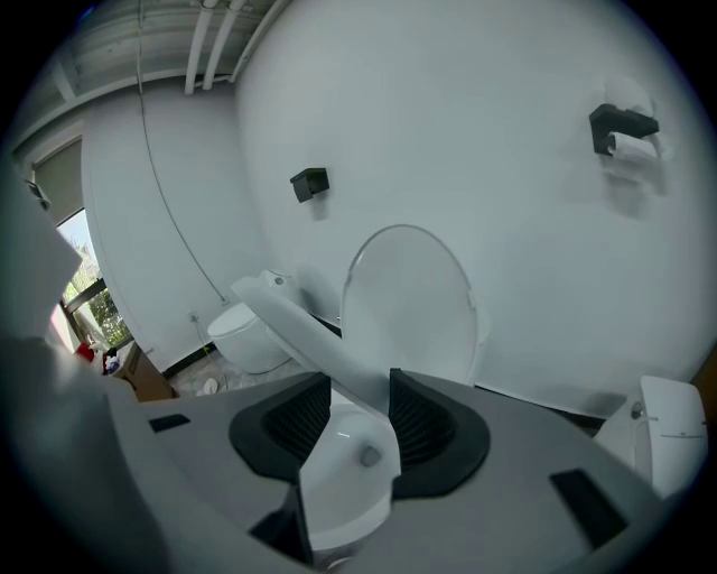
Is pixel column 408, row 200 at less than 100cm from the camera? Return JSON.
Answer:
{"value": true}
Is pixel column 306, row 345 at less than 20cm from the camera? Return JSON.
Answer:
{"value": true}
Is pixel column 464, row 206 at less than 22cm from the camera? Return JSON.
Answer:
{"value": false}
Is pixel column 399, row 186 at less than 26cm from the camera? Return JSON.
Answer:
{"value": false}
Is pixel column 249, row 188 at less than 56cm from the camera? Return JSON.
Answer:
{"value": false}
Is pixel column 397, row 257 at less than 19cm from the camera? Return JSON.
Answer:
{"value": false}
